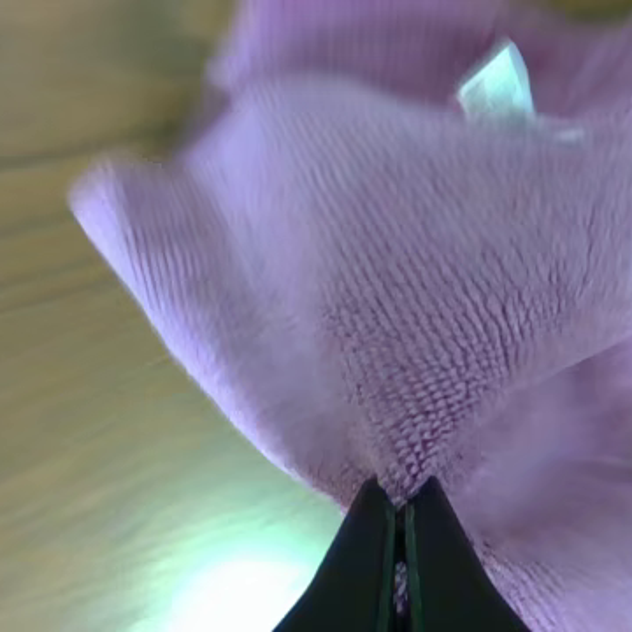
Edge to edge, how wide is the small white tag at (497,81)?
[A] 0.02 meters
[B] 0.01 meters

A

What's the camera depth reading for the small white tag at (497,81)?
[A] 0.11 meters
[B] 0.19 meters

B

